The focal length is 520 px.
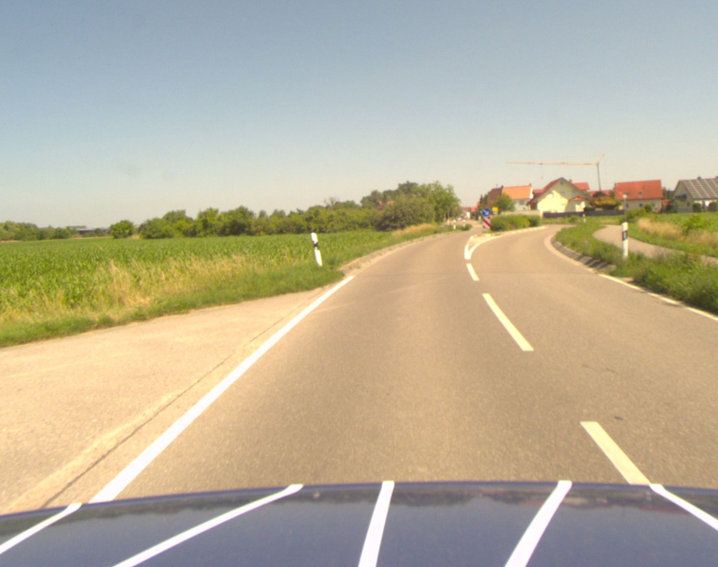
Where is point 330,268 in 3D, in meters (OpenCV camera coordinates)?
(-0.77, -0.47, 15.07)

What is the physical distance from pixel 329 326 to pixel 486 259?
412 inches

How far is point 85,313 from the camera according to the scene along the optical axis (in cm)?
1050

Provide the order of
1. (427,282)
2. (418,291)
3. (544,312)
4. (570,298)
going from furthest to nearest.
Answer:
1. (427,282)
2. (418,291)
3. (570,298)
4. (544,312)

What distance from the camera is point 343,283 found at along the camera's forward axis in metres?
13.1

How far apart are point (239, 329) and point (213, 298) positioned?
2.07 m

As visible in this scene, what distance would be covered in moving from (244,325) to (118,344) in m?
1.77

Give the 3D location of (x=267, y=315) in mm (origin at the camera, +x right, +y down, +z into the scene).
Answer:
(-1516, 503, 9045)

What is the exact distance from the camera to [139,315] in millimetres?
8931

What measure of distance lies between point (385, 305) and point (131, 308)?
178 inches

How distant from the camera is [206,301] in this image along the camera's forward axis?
985 cm

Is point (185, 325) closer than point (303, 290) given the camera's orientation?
Yes

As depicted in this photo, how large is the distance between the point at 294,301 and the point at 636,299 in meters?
6.43

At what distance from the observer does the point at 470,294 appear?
1022 centimetres

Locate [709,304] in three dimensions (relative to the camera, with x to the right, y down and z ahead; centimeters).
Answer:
(546, 33, 790)

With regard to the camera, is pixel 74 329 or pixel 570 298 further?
pixel 570 298

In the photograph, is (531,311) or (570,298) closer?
(531,311)

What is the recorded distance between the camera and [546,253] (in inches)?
729

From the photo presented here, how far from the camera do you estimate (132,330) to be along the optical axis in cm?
809

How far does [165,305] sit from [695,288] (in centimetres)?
878

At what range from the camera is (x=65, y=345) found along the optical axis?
730 centimetres

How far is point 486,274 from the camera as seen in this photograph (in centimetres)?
1317

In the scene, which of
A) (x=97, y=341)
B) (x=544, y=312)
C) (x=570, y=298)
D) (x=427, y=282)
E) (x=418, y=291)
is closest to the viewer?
(x=97, y=341)
